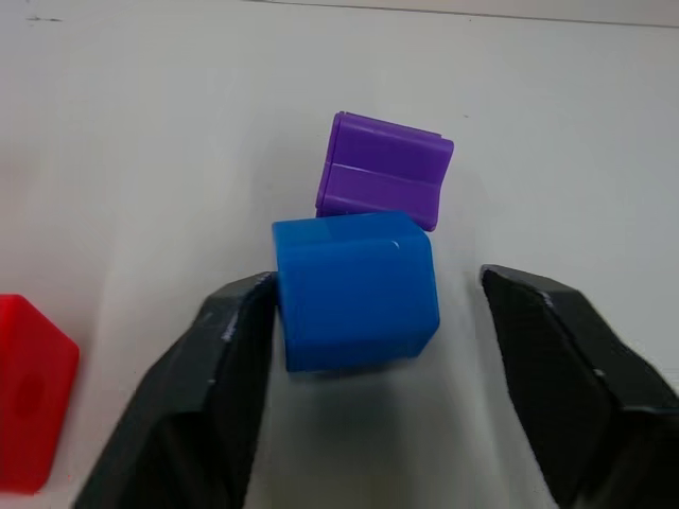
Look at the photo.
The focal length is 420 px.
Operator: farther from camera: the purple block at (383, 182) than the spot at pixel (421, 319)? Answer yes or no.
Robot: yes
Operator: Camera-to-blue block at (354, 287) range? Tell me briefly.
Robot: Roughly 8.3 cm from the viewpoint.
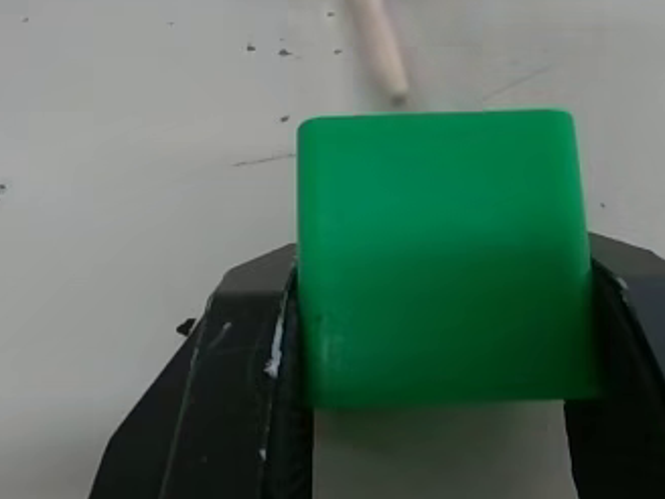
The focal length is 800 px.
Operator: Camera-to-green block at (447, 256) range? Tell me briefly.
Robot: Roughly 7.8 cm from the viewpoint.
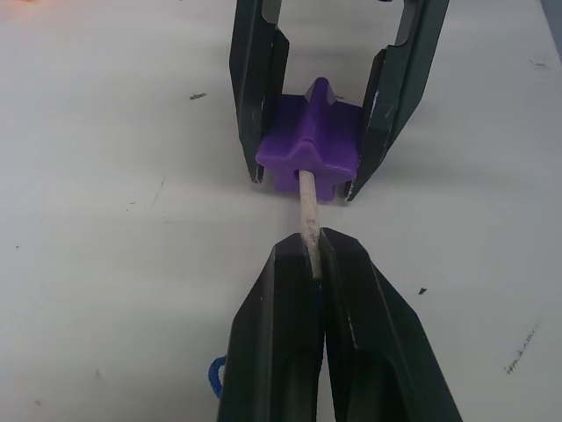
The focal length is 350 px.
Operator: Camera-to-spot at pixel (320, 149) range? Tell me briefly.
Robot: Roughly 10.8 cm from the viewpoint.
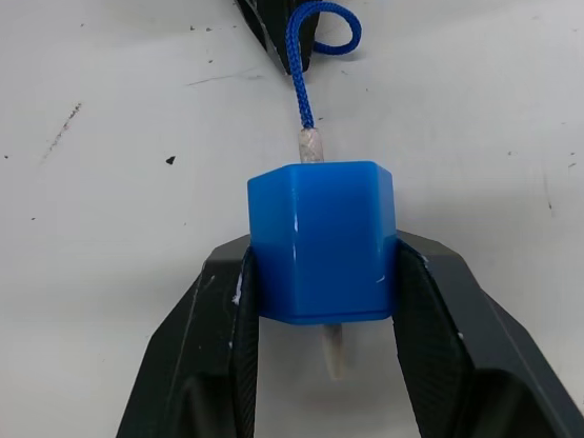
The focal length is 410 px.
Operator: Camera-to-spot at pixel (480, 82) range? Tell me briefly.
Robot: Roughly 11.4 cm from the viewpoint.
